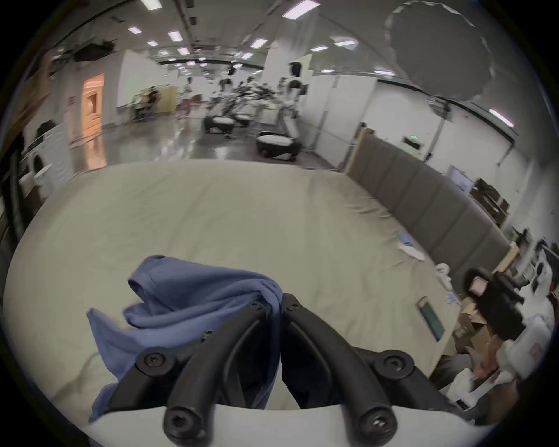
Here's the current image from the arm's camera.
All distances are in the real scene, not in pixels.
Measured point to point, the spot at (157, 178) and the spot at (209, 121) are 3.20 m apart.
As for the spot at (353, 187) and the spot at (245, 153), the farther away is the spot at (245, 153).
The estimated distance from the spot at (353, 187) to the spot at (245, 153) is 1.96 m.
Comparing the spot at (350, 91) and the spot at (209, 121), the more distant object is the spot at (209, 121).
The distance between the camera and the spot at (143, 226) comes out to 0.36 m.
